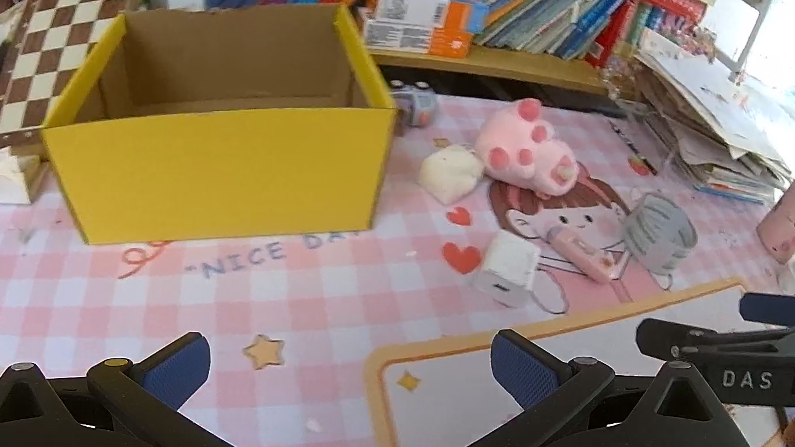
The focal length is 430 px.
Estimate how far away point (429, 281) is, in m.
0.33
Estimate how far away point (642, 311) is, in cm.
33.7
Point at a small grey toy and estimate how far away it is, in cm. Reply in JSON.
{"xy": [415, 103], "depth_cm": 44.7}
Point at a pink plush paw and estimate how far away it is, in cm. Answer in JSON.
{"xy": [525, 153], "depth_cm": 38.1}
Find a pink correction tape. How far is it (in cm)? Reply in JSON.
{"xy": [586, 251], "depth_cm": 35.5}
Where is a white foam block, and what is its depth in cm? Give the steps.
Pixel: (451, 174)
Edge pixels: (431, 153), (470, 192)
Size in pixels = sqrt((470 - 431)^2 + (192 - 153)^2) = 55 px
Physical size ≈ 5.1 cm
Distance from the camera = focal length * physical size / size in pixels = 430 * 5.1 / 55 = 39.9 cm
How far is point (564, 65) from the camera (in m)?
0.60
